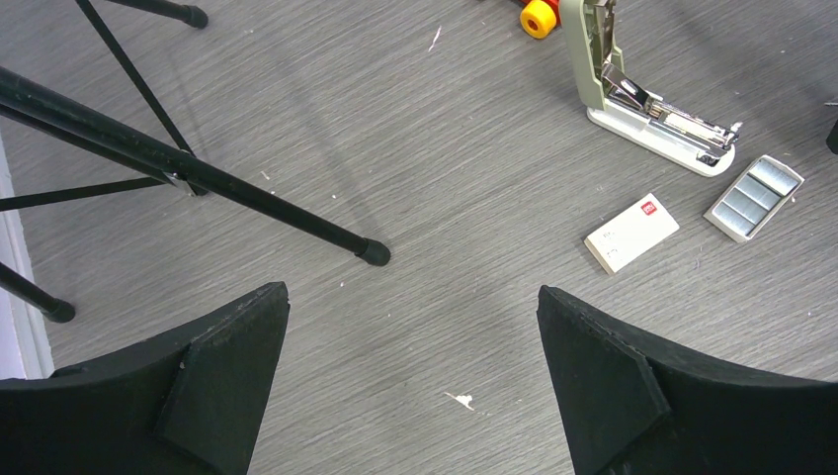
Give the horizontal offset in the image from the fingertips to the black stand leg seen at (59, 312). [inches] Left 12.0 inches.
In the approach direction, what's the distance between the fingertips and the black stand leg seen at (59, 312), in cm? ~10.4 centimeters.
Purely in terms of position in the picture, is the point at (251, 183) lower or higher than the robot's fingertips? Higher.
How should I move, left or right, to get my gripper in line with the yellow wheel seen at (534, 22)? Right.
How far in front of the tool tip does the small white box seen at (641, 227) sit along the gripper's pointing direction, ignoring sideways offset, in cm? ~11.2 centimeters.
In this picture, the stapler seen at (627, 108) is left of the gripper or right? Right.
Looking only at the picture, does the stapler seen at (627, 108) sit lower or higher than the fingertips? Higher.
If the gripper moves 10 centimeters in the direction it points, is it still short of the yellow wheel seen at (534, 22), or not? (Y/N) Y.
